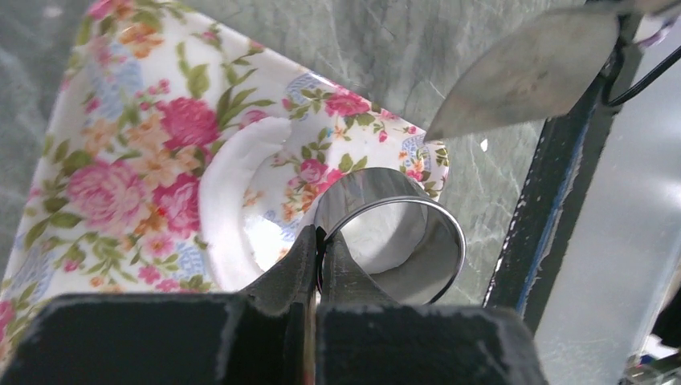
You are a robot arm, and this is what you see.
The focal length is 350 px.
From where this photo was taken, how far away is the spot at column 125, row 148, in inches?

6.1 in.

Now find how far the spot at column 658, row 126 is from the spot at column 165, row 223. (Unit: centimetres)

56.3 cm.

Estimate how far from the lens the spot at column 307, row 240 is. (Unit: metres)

0.121 m.

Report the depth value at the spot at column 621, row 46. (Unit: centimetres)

33.8 cm.

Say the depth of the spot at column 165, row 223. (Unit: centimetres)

17.1 cm.

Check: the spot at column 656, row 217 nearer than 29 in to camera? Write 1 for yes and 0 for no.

1

